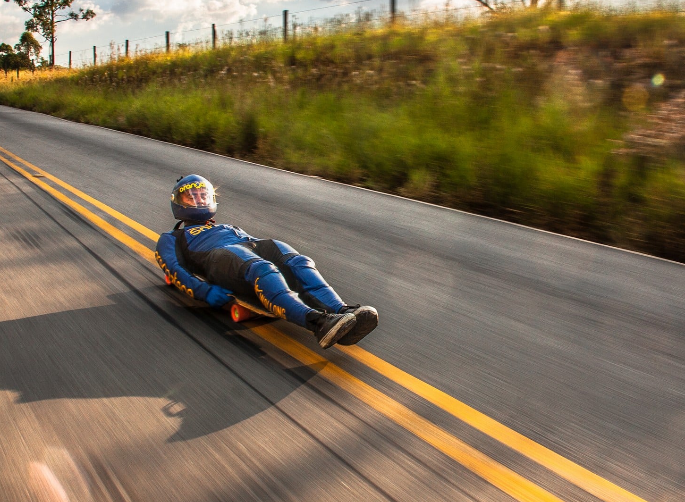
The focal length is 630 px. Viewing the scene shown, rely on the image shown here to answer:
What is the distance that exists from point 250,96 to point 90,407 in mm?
12284

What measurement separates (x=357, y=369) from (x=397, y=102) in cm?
891

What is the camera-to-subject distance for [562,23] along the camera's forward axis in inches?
454

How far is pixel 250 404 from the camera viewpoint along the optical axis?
9.92ft

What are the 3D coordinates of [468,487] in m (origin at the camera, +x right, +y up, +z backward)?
(0.47, -0.89, -2.45)

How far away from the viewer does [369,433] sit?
2794mm

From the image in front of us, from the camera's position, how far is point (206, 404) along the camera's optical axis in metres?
3.02

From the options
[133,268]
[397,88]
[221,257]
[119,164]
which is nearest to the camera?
[221,257]

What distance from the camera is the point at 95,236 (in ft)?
19.2

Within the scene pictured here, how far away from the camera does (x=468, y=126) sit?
9.69 m

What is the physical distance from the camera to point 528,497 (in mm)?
2403

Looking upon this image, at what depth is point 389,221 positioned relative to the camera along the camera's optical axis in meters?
6.64

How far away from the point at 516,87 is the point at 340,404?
8.15m

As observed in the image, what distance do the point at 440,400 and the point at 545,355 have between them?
2.87 feet

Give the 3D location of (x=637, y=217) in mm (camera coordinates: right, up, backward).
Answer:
(2960, 342, -6495)

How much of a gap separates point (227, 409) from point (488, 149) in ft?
20.7

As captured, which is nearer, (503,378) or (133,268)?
(503,378)

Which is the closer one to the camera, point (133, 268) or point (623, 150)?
point (133, 268)

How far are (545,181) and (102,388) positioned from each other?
18.7ft

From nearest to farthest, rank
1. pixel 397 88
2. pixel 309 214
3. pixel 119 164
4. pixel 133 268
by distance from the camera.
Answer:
pixel 133 268, pixel 309 214, pixel 119 164, pixel 397 88

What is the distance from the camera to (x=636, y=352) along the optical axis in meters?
3.71

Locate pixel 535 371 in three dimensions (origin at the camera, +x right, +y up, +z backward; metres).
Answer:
(1.02, -0.64, -3.43)
